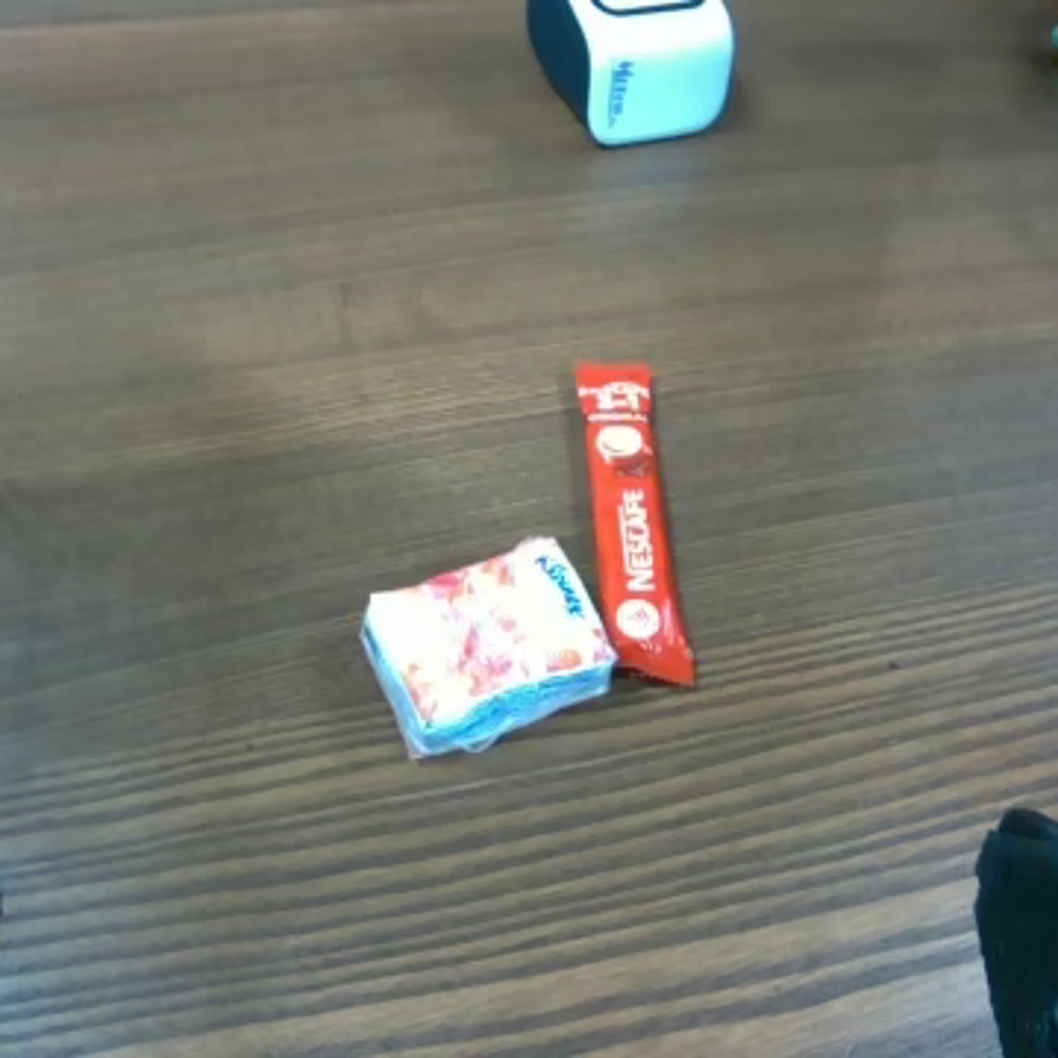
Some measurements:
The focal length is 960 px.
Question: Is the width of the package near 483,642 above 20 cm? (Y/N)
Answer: N

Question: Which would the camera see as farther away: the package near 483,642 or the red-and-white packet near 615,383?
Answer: The red-and-white packet sits farther back.

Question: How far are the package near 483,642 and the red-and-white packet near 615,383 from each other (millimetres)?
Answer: approx 152 mm

